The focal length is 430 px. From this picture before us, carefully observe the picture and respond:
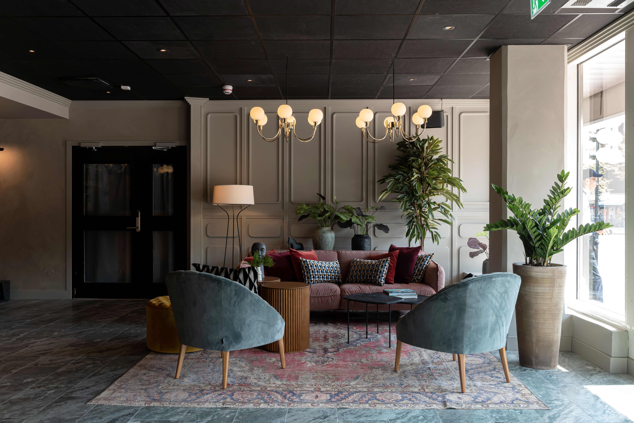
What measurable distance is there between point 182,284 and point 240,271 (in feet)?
2.54

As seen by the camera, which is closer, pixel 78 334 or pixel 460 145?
pixel 78 334

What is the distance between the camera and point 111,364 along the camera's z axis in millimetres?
3381

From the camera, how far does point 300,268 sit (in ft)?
16.0

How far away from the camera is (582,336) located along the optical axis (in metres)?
3.63

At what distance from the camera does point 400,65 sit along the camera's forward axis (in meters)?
4.64

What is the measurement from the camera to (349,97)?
6.05 m

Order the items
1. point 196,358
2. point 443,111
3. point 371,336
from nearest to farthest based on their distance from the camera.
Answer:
point 196,358
point 371,336
point 443,111

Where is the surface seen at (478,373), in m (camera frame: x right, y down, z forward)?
(1.19, 1.19, 3.15)

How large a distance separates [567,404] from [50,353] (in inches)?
156

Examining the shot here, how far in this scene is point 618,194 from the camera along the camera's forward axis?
343 cm

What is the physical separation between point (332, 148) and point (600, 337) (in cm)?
396

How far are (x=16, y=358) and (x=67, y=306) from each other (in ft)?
7.64

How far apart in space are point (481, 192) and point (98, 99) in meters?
5.66

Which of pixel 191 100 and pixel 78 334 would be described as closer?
pixel 78 334

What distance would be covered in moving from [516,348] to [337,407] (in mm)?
2048

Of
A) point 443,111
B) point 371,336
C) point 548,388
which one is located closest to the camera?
point 548,388

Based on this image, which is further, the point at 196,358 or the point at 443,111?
the point at 443,111

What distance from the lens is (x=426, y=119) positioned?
4.86 meters

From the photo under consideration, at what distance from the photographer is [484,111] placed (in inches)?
241

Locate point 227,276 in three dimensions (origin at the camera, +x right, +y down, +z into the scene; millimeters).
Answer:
(-760, 549, 3629)

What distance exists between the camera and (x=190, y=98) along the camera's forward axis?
608 cm

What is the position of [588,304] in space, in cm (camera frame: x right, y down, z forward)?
(242, 83, 381)
